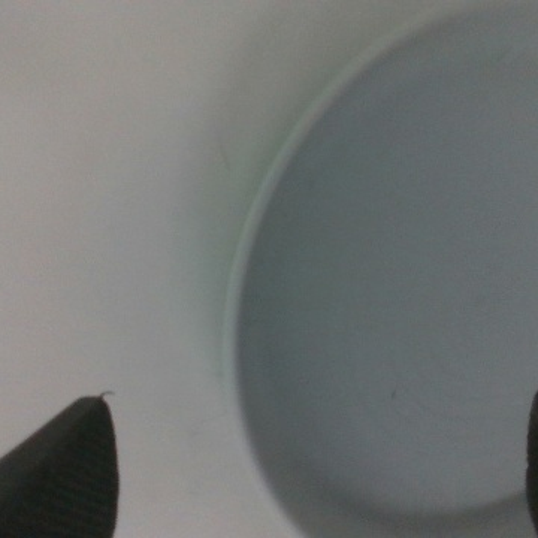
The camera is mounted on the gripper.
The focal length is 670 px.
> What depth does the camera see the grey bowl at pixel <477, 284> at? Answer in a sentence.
I'd say 9.0 inches.
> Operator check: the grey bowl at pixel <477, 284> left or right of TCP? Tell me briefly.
From what I can see, right.
